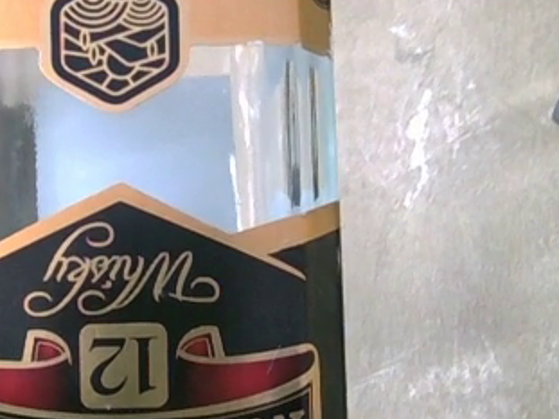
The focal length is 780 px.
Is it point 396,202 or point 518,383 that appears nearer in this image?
point 518,383

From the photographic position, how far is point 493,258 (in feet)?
0.665

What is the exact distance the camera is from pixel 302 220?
0.366ft

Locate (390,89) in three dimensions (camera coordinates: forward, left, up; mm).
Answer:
(226, -29, 33)

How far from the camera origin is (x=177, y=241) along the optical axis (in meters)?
0.103

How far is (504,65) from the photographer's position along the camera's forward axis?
8.01 inches

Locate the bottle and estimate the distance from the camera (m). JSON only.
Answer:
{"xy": [130, 103], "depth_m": 0.106}

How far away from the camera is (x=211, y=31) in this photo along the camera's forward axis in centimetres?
11.2

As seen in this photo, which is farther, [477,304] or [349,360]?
[349,360]

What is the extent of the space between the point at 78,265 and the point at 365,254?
0.138 metres

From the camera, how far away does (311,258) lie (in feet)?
0.365

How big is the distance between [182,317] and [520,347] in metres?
0.119

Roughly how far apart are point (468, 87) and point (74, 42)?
128 millimetres

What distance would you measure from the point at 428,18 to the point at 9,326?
15.6cm

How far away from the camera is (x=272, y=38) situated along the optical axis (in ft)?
0.377

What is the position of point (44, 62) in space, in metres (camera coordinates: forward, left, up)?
(0.105, 0.032, 0.020)

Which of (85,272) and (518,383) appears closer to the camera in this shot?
(85,272)

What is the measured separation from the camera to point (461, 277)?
0.208 metres
